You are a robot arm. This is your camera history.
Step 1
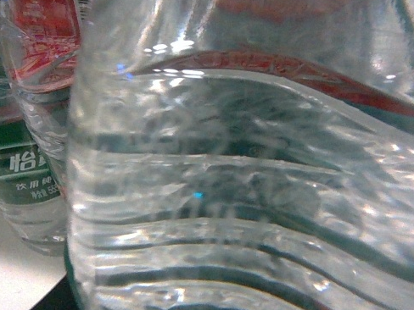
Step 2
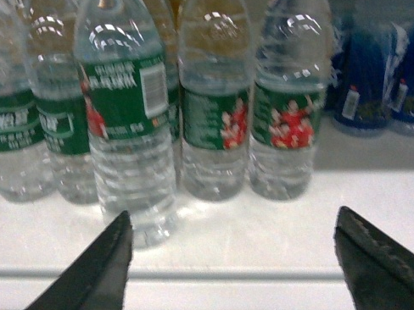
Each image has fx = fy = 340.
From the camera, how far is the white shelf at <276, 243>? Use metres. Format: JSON {"answer_m": 0.295}
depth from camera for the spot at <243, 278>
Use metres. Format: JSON {"answer_m": 0.270}
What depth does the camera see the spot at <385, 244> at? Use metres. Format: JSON {"answer_m": 0.084}
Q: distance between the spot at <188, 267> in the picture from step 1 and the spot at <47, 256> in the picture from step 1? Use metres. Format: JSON {"answer_m": 0.178}
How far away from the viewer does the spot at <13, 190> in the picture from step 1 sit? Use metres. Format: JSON {"answer_m": 0.174}
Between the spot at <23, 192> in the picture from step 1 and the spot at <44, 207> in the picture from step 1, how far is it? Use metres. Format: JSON {"answer_m": 0.016}
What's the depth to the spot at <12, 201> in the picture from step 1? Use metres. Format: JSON {"answer_m": 0.182}
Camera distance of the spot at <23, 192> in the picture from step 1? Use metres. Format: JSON {"answer_m": 0.176}
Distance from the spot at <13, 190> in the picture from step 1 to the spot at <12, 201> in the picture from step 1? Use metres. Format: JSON {"answer_m": 0.011}
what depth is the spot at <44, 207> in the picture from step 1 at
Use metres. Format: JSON {"answer_m": 0.187}
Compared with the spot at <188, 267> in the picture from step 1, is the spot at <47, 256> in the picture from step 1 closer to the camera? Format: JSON {"answer": false}
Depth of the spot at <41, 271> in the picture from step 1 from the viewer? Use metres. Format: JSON {"answer_m": 0.218}
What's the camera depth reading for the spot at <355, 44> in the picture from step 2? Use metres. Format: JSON {"answer_m": 0.412}
